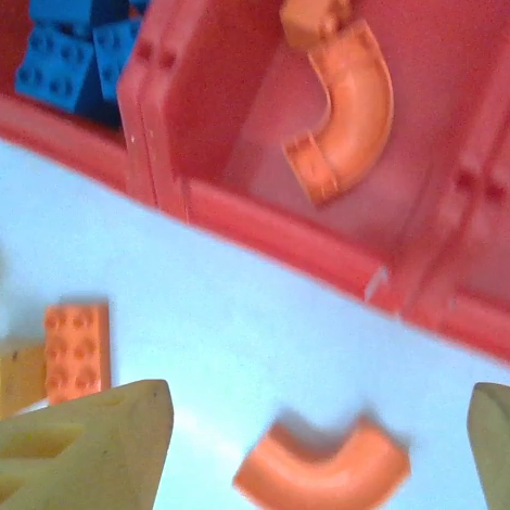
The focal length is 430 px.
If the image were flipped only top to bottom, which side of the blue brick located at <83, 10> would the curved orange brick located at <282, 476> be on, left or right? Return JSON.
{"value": "right"}
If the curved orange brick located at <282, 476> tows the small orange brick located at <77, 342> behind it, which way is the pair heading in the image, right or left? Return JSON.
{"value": "right"}
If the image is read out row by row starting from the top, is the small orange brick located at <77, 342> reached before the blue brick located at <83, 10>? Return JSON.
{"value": "no"}
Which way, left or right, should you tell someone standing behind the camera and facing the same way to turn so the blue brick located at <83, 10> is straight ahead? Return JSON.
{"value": "left"}
